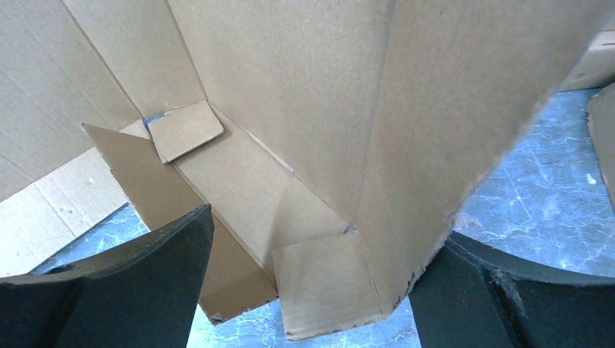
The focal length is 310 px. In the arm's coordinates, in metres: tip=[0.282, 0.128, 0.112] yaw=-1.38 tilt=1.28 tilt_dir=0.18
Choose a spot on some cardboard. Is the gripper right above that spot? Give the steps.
Cardboard: pixel (188, 126)
Where the gripper would land: (300, 236)
Gap right in the image ≈ -0.092 m
Gap up in the image ≈ 0.092 m
Image right, in the arm's axes = (cos(yaw), sin(yaw)) = (cos(-1.38), sin(-1.38)) = (0.190, -0.982)
Image up, in the arm's axes = (-sin(yaw), cos(yaw)) = (0.982, 0.190)
Move = gap right × image right + gap up × image up = -0.092 × (0.190, -0.982) + 0.092 × (0.982, 0.190) = (0.073, 0.108) m
Target = tip + move = (0.282, 0.128) + (0.073, 0.108) = (0.355, 0.236) m
Distance to move = √(0.073² + 0.108²) = 0.130 m
Lined up (within 0.02 m)? 0.130 ≥ 0.02, so no
